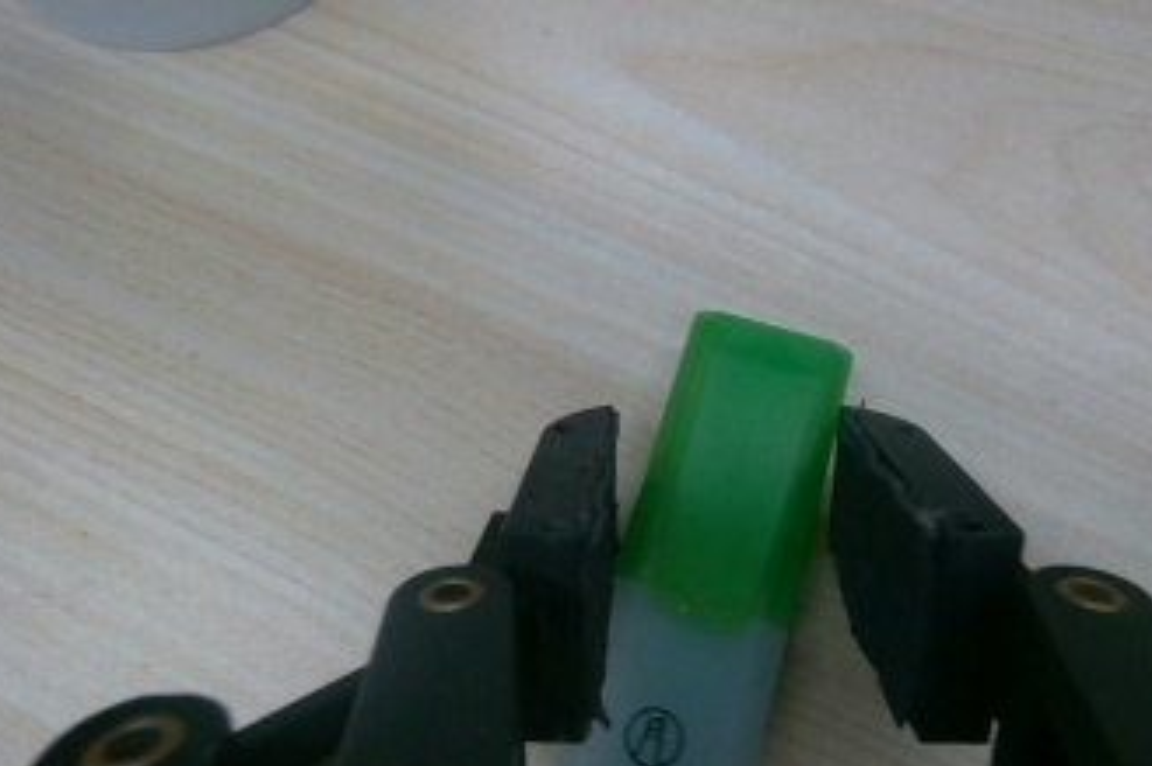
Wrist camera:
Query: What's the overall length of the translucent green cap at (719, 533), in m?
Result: 0.037 m
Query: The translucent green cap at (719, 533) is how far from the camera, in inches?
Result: 3.5 in
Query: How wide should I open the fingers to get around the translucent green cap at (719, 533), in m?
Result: 0.021 m
